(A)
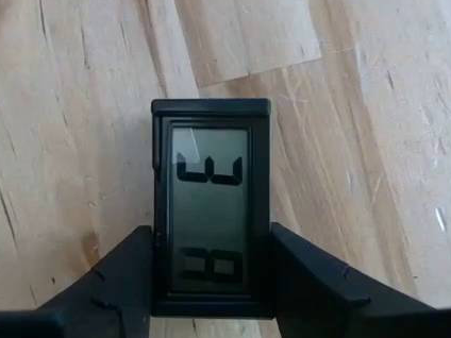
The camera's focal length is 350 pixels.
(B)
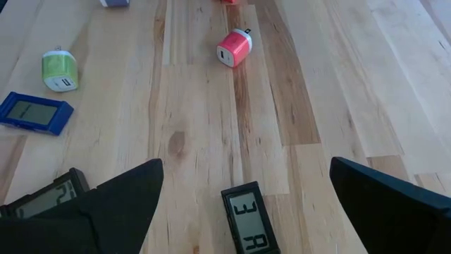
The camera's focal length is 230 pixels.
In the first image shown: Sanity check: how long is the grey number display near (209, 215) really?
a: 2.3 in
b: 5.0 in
a
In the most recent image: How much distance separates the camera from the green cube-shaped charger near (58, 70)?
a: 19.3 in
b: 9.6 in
b
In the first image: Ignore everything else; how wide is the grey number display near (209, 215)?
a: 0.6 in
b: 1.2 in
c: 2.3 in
b
